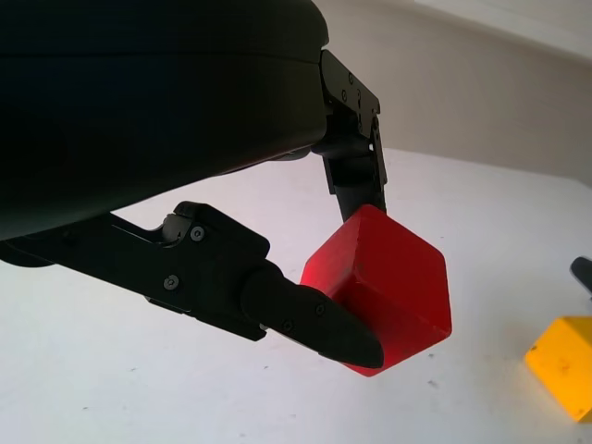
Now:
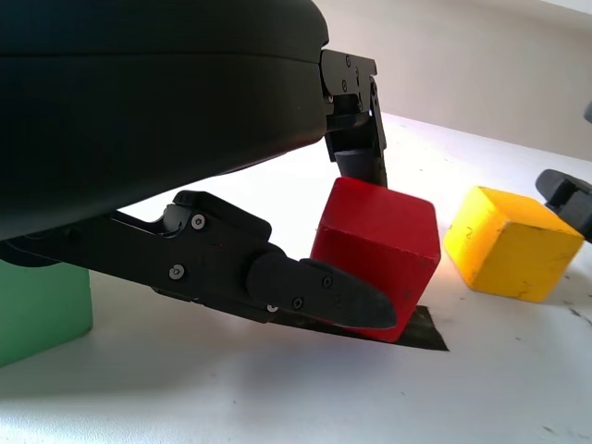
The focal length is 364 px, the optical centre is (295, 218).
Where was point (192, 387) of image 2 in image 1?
out of view
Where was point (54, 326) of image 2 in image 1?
out of view
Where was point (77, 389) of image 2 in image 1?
out of view
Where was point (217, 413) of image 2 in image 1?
out of view
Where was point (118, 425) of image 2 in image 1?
out of view
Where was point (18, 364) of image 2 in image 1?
out of view
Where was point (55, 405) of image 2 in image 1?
out of view
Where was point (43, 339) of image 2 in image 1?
out of view
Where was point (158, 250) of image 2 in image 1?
on the gripper
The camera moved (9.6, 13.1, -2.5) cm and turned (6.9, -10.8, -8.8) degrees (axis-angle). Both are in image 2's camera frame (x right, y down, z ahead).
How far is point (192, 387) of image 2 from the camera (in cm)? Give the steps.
Same point in image 1: out of view, so can't triangulate
Estimated depth ≈ 12.2 cm
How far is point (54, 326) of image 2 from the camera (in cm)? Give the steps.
Same point in image 1: out of view, so can't triangulate
Estimated depth ≈ 11.7 cm
